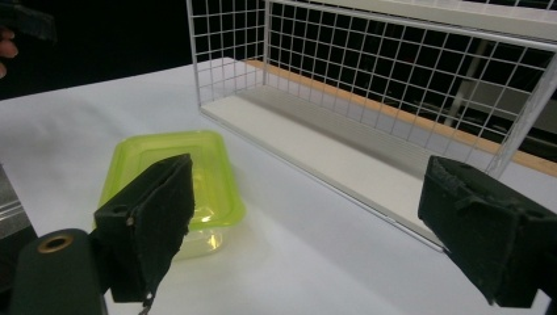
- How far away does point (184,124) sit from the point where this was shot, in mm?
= 443
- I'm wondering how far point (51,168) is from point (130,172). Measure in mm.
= 137
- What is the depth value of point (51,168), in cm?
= 33.3
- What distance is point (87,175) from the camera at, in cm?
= 32.7
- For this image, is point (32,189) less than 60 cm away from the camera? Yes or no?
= Yes
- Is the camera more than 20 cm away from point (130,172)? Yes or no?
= Yes
